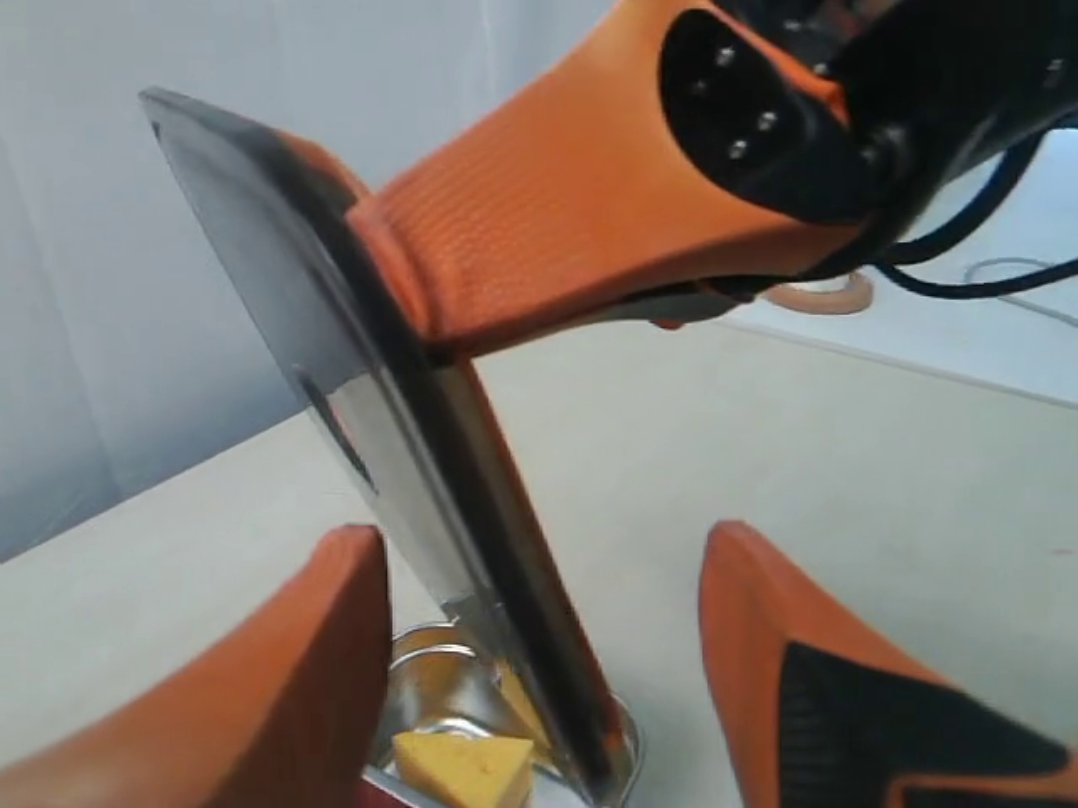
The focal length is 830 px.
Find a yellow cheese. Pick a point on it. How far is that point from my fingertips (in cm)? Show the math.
Where the fingertips would meet: pixel (548, 587), depth ~ 12.0 cm
Yellow cheese: pixel (464, 766), depth ~ 41.0 cm
Ahead = object depth - fingertip depth = 41.0 - 12.0 = 29.0 cm
Right of the fingertips ~ -3.7 cm
Down from the fingertips ~ 16.5 cm
Distance = sqrt(ahead**2 + right**2 + down**2) = sqrt(29.0**2 + (-3.7)**2 + 16.5**2) = 33.6 cm
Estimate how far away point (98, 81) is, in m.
0.624
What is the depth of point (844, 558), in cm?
60.5
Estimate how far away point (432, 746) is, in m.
0.422
